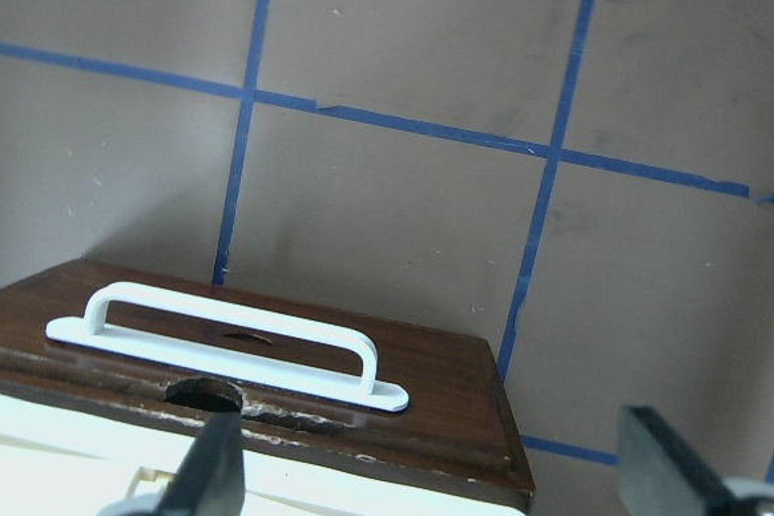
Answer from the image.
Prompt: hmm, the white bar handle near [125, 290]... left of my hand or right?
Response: Left.

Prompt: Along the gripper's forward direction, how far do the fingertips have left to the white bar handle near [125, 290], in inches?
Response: 7.3 in.

